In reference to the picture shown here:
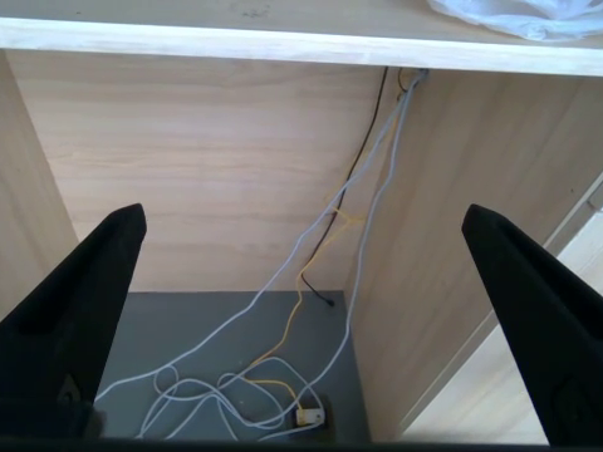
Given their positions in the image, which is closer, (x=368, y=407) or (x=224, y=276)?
(x=368, y=407)

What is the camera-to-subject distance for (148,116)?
821 millimetres

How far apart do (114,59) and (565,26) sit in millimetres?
712

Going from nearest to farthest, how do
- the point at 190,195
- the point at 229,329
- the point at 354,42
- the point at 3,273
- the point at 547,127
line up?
the point at 354,42 < the point at 547,127 < the point at 3,273 < the point at 190,195 < the point at 229,329

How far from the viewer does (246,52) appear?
9.06 inches

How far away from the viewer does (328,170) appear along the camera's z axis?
95.4 centimetres

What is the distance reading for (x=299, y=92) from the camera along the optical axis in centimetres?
82.2

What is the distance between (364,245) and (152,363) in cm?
61.8

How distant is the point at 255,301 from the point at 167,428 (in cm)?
38.9

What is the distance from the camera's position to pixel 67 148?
84.5cm

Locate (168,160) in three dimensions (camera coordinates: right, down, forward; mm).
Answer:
(-279, -137, 895)

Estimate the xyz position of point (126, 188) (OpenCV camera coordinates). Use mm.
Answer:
(-388, -80, 932)

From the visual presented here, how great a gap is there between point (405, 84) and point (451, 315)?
0.42 m

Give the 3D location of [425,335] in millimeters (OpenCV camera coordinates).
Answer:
(217, 195, 750)

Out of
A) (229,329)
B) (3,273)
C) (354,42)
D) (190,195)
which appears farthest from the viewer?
(229,329)

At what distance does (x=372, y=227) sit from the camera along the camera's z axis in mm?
1010

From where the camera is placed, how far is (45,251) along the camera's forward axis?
2.814ft

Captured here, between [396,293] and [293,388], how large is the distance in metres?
0.39

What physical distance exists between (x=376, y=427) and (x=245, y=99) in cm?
77.5

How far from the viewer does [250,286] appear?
121.3cm

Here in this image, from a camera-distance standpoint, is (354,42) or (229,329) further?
(229,329)

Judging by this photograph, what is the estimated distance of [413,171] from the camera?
799 millimetres

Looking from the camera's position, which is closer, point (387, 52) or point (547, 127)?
point (387, 52)
